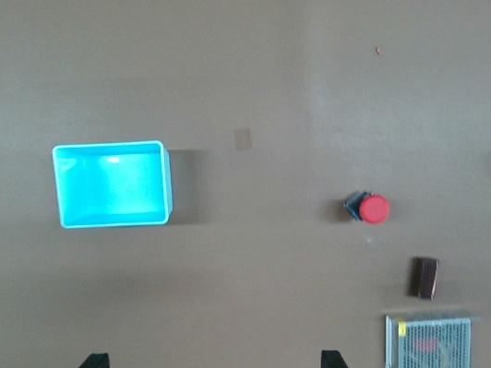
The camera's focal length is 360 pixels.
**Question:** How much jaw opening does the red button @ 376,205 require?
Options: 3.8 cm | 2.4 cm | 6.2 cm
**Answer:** 3.8 cm

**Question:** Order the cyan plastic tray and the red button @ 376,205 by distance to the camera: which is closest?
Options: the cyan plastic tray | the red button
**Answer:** the red button

